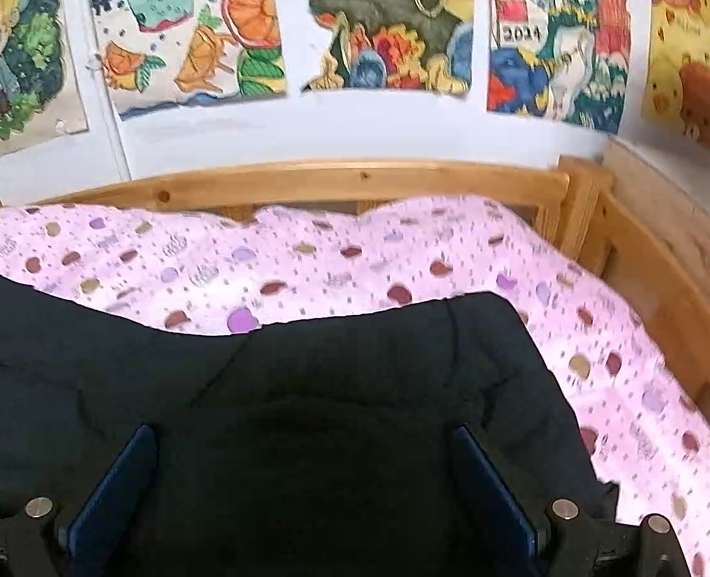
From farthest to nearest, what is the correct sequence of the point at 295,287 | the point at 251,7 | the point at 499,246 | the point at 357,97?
the point at 357,97 → the point at 251,7 → the point at 499,246 → the point at 295,287

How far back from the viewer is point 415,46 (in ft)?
1.46

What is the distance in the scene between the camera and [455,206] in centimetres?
39.8

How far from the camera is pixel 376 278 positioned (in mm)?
277

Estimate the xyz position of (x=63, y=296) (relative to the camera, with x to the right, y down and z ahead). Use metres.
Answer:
(-0.239, 0.002, 0.257)

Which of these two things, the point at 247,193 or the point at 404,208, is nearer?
the point at 404,208

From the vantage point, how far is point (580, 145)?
0.53 meters

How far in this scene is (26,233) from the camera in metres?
0.29

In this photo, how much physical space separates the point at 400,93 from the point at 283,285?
1.196 ft

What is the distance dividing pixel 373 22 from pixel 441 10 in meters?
0.09

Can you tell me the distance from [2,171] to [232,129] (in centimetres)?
46.8

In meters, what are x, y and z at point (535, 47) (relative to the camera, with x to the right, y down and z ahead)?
(0.269, -0.343, 0.433)

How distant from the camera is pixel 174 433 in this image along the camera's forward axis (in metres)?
0.11

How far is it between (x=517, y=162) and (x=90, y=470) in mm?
620

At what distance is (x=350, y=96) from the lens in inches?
19.13

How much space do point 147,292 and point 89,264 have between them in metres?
0.09

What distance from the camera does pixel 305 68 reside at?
45.8cm

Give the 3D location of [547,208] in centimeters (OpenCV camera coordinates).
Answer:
(29.0, -12.2, 52.4)

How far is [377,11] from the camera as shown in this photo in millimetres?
409

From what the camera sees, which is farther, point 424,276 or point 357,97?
point 357,97

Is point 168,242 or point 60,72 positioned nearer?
point 168,242

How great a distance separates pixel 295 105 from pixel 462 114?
0.23 metres

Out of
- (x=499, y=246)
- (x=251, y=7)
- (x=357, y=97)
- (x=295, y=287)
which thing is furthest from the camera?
(x=357, y=97)
